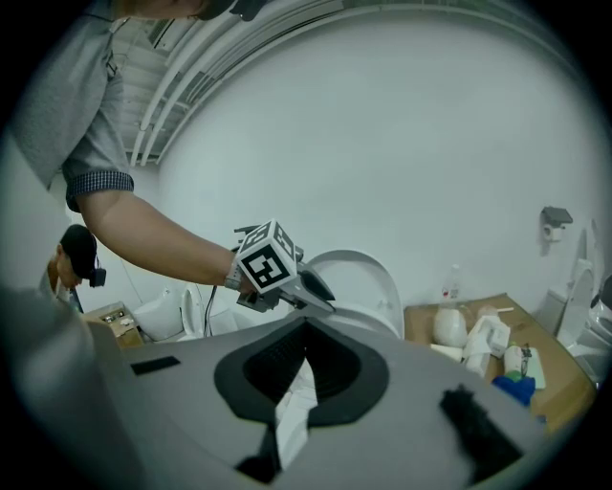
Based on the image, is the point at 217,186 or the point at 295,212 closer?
the point at 295,212

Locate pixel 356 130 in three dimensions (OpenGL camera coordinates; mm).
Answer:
(216, 512, -528)

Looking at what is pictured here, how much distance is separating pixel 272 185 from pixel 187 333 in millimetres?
1213

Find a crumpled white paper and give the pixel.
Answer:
(294,412)

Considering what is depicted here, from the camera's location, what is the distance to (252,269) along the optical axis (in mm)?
187

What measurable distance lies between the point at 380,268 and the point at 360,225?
266 millimetres

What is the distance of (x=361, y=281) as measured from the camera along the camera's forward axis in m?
0.409

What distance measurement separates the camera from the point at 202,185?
1009 mm

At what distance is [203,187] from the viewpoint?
3.292ft

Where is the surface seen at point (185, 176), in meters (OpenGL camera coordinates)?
(-1.232, 0.692, -1.118)

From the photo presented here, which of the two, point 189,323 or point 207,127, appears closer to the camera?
point 189,323

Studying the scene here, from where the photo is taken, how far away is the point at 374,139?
19.99 inches

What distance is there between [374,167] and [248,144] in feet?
2.468

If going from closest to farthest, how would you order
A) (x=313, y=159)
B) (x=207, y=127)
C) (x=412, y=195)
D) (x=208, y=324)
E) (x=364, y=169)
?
(x=412, y=195) < (x=364, y=169) < (x=313, y=159) < (x=208, y=324) < (x=207, y=127)

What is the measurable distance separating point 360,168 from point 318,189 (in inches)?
8.15

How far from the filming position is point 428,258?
1.641 ft

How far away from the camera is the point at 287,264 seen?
7.23 inches

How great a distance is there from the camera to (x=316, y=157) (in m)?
0.622
